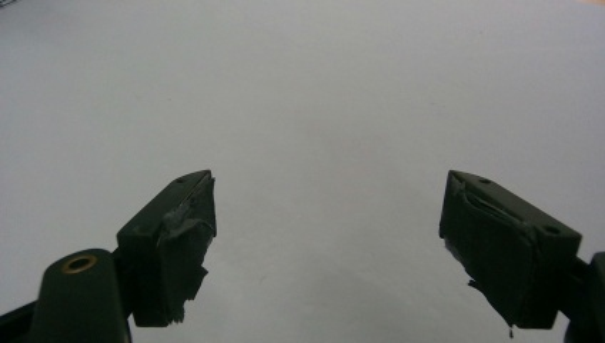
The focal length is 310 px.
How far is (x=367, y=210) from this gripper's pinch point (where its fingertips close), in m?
0.075

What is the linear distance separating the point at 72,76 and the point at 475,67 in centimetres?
32.5

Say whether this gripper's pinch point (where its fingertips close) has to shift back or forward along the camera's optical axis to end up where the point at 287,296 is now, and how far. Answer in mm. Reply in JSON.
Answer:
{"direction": "forward", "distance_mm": 43}

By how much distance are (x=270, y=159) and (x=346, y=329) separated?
0.352 feet

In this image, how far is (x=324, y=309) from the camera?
0.152 meters

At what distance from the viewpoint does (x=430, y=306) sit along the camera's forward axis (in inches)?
5.93

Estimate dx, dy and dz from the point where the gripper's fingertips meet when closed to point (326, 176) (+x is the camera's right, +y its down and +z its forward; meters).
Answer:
(0.006, -0.003, 0.081)

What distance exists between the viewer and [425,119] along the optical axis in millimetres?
215

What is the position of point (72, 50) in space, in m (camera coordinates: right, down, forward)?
(-0.203, -0.106, 0.271)

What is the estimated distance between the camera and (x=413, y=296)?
0.504ft

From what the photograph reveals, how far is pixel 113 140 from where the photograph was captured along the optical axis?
8.43 inches

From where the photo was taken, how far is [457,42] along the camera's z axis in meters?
0.259

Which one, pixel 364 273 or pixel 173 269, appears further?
pixel 364 273

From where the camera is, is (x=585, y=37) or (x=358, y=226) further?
(x=585, y=37)

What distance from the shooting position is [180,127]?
8.58 inches

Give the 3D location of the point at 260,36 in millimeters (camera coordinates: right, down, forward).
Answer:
(-37, -119, 273)

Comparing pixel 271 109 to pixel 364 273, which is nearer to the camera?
pixel 364 273

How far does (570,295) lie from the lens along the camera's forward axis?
63 millimetres

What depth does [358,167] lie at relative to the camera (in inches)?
7.68

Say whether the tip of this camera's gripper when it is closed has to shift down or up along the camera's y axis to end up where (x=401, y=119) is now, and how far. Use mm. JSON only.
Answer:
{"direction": "up", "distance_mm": 43}

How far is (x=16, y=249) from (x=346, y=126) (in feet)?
0.687

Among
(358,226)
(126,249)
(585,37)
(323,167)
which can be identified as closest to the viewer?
(126,249)

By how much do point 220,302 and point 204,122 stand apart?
4.86 inches

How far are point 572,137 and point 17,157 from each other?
1.217 feet

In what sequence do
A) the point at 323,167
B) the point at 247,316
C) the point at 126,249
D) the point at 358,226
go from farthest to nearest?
the point at 323,167 > the point at 358,226 > the point at 247,316 > the point at 126,249

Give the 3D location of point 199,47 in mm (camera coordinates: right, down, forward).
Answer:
(-89, -106, 267)

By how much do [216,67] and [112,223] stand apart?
0.141 m
